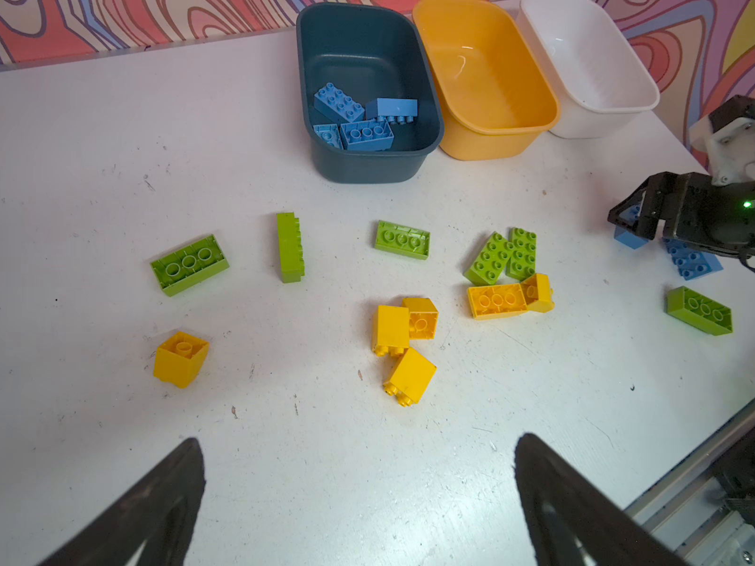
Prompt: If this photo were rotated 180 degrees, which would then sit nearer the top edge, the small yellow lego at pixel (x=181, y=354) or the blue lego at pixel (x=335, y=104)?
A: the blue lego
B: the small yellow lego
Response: B

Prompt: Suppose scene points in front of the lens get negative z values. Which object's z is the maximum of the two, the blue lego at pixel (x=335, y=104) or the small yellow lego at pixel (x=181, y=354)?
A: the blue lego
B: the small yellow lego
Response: B

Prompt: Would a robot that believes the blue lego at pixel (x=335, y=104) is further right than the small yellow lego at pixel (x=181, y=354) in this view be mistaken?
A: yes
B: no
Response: B

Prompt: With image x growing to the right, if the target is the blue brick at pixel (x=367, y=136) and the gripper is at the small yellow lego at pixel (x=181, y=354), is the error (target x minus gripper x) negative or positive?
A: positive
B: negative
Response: A

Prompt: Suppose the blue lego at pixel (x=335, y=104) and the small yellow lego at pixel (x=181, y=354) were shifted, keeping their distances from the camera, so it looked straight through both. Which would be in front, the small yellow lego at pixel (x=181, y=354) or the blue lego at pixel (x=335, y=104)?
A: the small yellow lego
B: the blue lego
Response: A

